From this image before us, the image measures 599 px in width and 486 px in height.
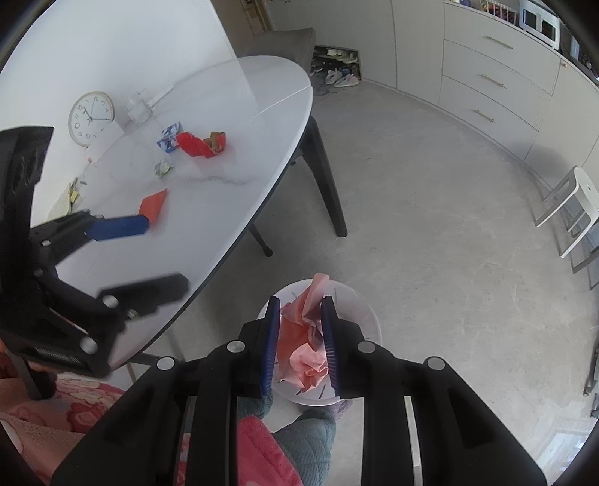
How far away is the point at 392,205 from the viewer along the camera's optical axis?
3.522 ft

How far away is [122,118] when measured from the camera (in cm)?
68.8

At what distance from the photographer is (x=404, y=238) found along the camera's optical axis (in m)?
0.986

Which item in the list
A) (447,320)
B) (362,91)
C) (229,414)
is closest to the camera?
(229,414)

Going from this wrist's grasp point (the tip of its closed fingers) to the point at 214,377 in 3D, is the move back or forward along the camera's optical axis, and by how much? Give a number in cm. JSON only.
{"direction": "back", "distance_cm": 7.0}

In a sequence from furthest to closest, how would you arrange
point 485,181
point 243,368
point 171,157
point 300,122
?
point 485,181, point 171,157, point 300,122, point 243,368

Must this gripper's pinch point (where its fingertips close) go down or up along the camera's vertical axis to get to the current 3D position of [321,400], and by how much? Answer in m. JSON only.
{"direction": "down", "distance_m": 0.254}

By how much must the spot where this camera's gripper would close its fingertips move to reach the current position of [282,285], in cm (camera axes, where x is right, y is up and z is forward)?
(-7.5, -13.8, 89.5)

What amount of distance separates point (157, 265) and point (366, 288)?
822 millimetres

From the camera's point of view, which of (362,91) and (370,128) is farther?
(362,91)

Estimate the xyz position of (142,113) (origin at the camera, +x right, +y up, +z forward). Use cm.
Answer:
(-57.5, 48.9, 59.6)

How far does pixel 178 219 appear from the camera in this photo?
12.43 inches

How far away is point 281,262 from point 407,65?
5.667 ft

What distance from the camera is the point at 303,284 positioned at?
18.41 inches

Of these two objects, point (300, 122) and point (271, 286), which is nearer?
point (300, 122)

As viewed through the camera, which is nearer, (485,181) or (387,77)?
(485,181)

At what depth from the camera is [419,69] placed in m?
1.157

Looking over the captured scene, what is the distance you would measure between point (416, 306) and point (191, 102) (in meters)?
1.109

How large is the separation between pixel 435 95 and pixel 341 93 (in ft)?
2.628

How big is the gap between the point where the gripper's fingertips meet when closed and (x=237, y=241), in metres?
0.179

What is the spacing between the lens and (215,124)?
0.422 meters

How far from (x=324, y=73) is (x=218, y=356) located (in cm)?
256.3

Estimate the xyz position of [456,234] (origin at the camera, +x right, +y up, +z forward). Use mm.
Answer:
(759, 56, 925)

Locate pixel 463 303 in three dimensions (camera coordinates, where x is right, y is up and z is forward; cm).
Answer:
(70.7, -24.5, 78.6)

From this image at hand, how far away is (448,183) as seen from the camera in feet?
3.456

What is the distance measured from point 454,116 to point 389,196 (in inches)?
40.82

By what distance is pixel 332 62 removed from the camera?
5.829ft
